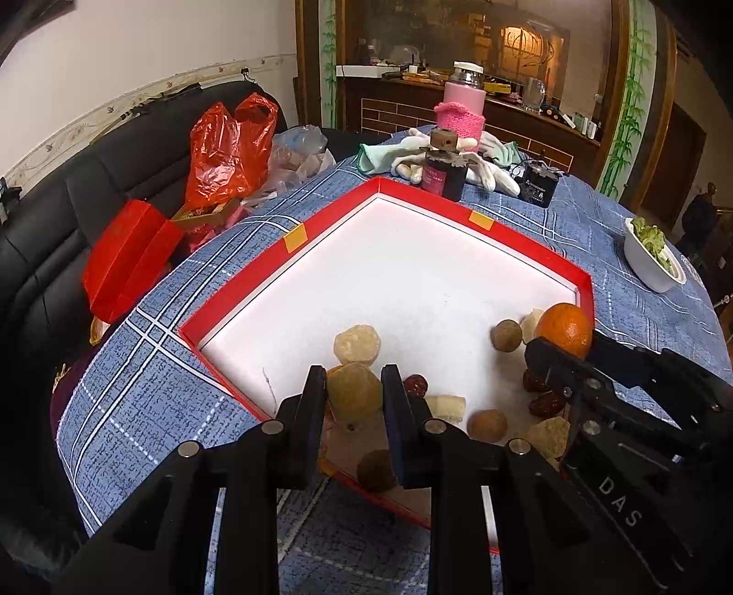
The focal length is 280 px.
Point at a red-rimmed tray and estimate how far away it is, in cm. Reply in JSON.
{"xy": [393, 256], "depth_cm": 24.9}
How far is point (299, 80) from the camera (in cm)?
118.8
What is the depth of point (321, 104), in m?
1.342
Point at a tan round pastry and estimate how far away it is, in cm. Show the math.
Pixel: (360, 343)
Edges: (334, 344), (380, 345)
Apparent size = √((380 − 334)² + (345 − 344)²) = 46 px
Actual size ≈ 2.9 cm
Distance from the camera = focal length × actual size ÷ apparent size = 280 × 2.9 ÷ 46 = 17.7 cm
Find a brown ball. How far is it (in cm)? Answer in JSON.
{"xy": [487, 426], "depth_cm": 13.5}
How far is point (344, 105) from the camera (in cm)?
116.5
